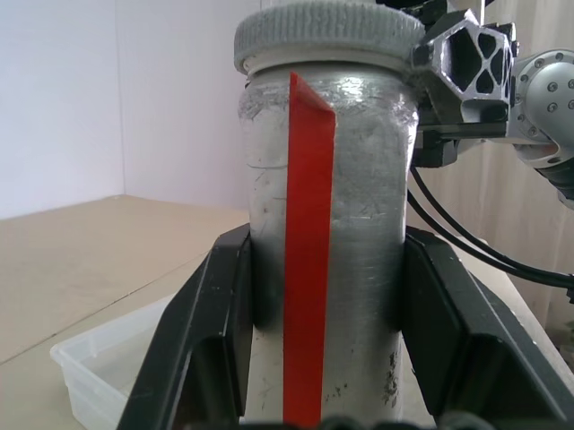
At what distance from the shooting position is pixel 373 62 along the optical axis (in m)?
0.07

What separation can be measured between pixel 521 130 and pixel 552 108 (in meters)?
0.02

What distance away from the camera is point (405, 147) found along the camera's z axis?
7.7 centimetres

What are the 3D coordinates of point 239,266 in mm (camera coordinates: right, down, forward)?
(-11, 11, 73)

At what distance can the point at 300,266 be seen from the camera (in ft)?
0.24

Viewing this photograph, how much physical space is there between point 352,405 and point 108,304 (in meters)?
0.38

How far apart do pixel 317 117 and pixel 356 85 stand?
0.035 ft

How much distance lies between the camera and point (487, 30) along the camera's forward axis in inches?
3.30

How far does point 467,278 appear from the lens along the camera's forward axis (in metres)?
0.07

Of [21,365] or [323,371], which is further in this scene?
[21,365]

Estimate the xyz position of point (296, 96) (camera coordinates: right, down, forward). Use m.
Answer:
(0.001, -0.023, 0.068)

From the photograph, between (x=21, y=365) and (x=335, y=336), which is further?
(x=21, y=365)

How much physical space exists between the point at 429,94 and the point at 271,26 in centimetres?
4.1

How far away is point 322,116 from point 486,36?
0.162 feet

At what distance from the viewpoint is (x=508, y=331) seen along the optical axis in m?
0.06

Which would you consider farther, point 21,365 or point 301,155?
point 21,365

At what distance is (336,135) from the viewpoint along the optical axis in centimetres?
7.1

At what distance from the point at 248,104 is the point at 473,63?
0.05m

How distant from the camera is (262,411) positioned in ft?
0.29

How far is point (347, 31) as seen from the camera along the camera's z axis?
68 mm

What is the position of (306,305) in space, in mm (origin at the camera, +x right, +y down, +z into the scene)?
(3, 20, 77)
